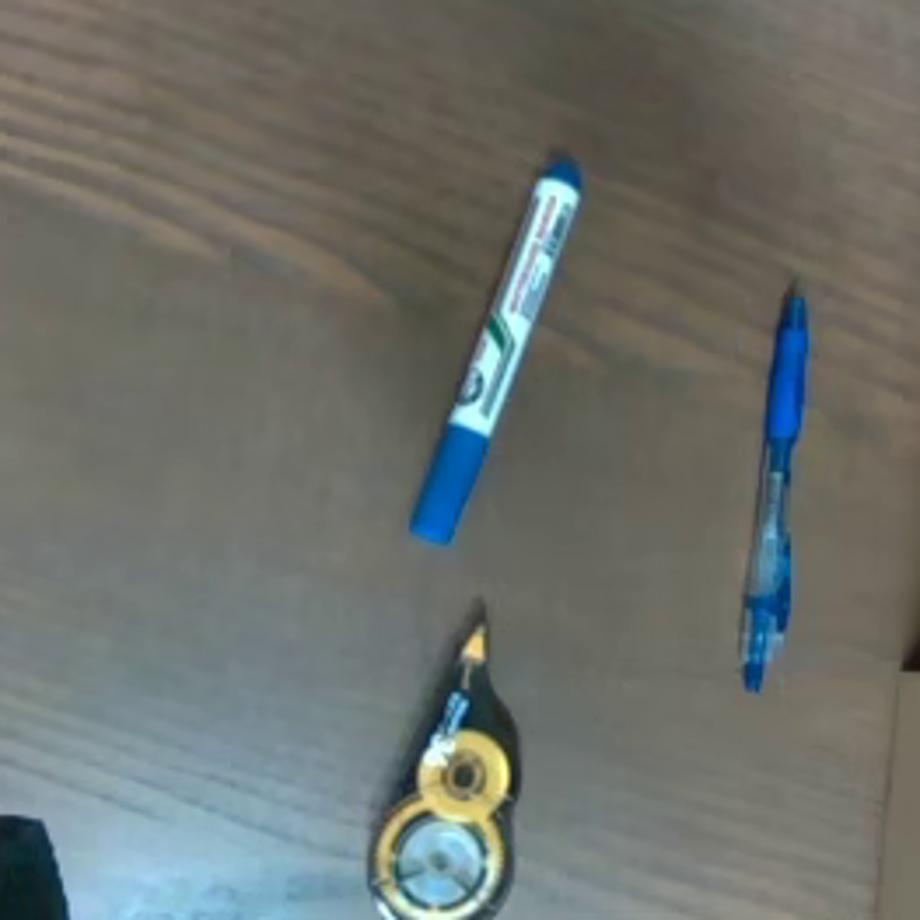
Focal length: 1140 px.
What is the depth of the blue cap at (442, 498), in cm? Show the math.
Real size ≈ 3.7 cm
Endpoints: (427, 536), (469, 432)
Size in the image = √((469 - 427)² + (536 - 432)²) = 112 px
Depth = focal length · real size / size in the image = 1140 · 3.7 / 112 = 37.7 cm
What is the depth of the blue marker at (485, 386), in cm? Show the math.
Real size ≈ 14.1 cm
Endpoints: (428, 540), (570, 164)
Size in the image = √((570 - 428)² + (540 - 164)²) = 402 px
Depth = focal length · real size / size in the image = 1140 · 14.1 / 402 = 40.0 cm
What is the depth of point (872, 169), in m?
0.432
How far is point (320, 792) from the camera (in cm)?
36.6
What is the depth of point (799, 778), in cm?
39.6
